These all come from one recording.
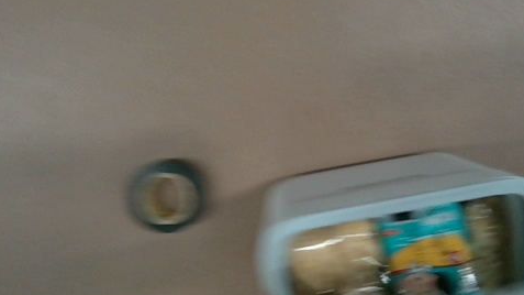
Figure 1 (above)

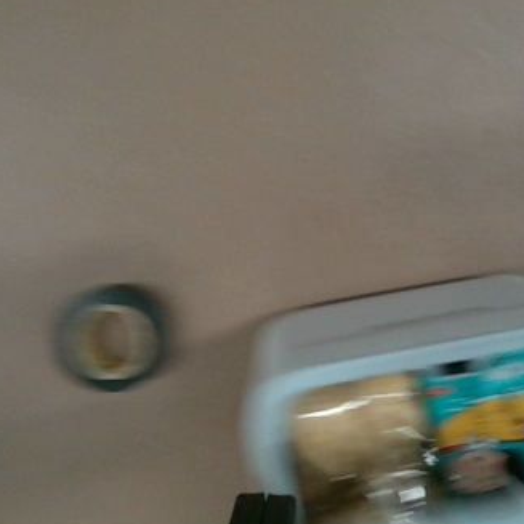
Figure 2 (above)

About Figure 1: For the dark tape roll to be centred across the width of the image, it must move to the right.
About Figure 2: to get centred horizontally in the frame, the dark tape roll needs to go right.
